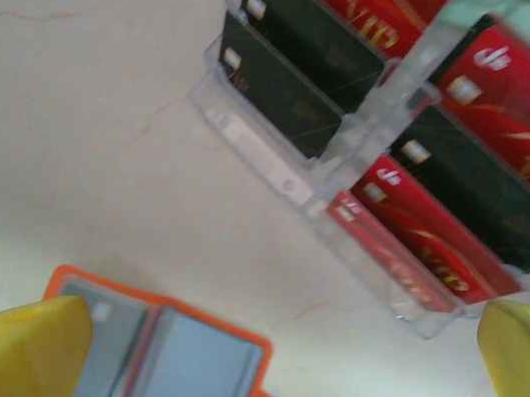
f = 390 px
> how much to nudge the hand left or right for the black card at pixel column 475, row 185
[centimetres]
8 centimetres to the right.
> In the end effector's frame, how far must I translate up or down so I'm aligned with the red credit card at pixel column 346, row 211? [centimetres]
4 centimetres down.
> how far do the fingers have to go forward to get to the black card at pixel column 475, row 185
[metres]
0.08 metres.
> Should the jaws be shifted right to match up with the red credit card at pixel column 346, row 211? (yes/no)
Yes.
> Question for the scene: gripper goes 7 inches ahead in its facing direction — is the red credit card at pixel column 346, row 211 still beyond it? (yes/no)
No.
